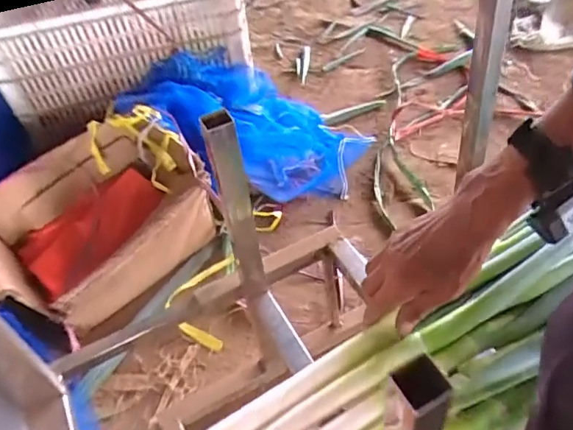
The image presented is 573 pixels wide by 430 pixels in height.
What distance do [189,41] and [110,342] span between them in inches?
26.57

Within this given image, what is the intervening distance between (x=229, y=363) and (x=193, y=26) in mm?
656

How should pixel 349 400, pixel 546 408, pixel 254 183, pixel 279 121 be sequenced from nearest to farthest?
pixel 546 408, pixel 349 400, pixel 254 183, pixel 279 121

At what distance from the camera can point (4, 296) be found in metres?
0.729

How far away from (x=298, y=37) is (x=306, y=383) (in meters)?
1.323

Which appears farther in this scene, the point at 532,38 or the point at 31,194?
the point at 532,38

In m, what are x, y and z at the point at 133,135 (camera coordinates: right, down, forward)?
(-0.267, -0.139, 0.899)

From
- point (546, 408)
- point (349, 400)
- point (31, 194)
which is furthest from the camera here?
point (31, 194)

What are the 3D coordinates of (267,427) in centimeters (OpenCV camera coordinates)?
(-1.7, 19.3, 46.5)

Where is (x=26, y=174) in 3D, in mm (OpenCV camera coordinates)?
(-422, -65, 842)

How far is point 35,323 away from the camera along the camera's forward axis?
762mm

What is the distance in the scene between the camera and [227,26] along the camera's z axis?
40.67 inches

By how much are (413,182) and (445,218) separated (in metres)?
0.620

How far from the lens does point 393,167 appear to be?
3.518ft

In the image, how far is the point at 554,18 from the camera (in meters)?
1.494

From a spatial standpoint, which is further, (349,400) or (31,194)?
(31,194)

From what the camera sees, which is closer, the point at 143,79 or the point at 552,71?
the point at 143,79

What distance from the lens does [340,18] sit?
172.9cm

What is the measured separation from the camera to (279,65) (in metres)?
1.418

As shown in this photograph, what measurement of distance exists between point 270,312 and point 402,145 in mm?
699

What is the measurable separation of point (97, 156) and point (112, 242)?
0.148 metres

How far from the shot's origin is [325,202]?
103.2 centimetres

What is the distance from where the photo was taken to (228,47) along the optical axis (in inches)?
42.77
